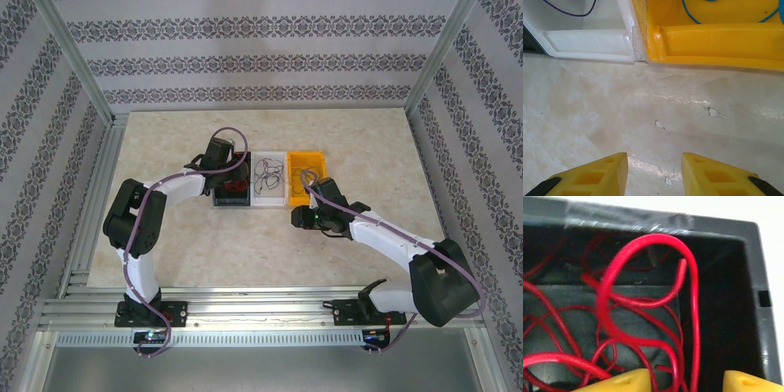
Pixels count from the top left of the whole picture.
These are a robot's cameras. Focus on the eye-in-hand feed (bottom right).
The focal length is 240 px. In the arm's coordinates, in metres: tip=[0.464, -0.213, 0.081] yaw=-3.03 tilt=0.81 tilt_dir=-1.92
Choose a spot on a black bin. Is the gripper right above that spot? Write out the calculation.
Black bin: at (761, 329)
Where the gripper would land: (645, 372)
Gap right in the picture ≈ 0.025 m
Gap up in the picture ≈ 0.020 m
Picture right, in the arm's axes = (cos(yaw), sin(yaw)) = (cos(-3.03), sin(-3.03)) = (-0.994, -0.111)
Picture up, in the arm's axes = (-sin(yaw), cos(yaw)) = (0.111, -0.994)
Move = gap right × picture right + gap up × picture up = 0.025 × (-0.994, -0.111) + 0.020 × (0.111, -0.994) = (-0.023, -0.023) m
Goal = tip + move = (0.464, -0.213) + (-0.023, -0.023) = (0.441, -0.236) m
Length of the move = √((-0.023)² + (-0.023)²) = 0.033 m
Lined up (within 0.02 m)? 0.033 ≥ 0.02, so no
